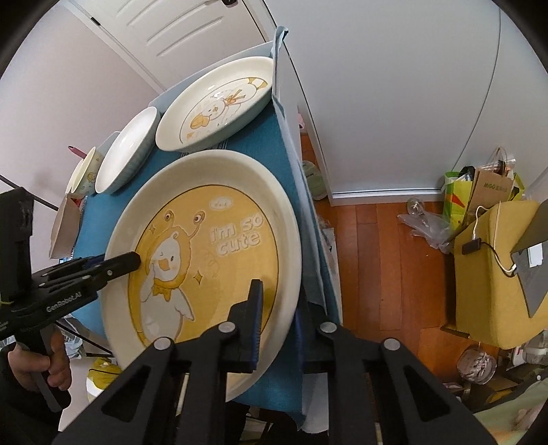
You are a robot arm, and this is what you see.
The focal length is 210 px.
How far would I have to move to get from point x=343, y=353 to point x=230, y=166 in a straight line? (Unit: centimetres) 14.9 cm
Can you measure point x=190, y=128 to point x=143, y=259? (Unit: centimetres) 18.1 cm
What's the depth to point x=241, y=360? (Unit: centimetres) 6.6 cm
the depth at point x=343, y=353? (Unit: centimetres) 6.4 cm
How far does the camera sit from point x=190, y=128? (Unit: centimetres) 24.4 cm
Check whether the distance from the camera to point x=230, y=166 is below 40 cm. Yes
distance camera point x=128, y=296
(Unit: centimetres) 17.6 cm
Point x=299, y=257 is less than 20 cm from camera, true? Yes
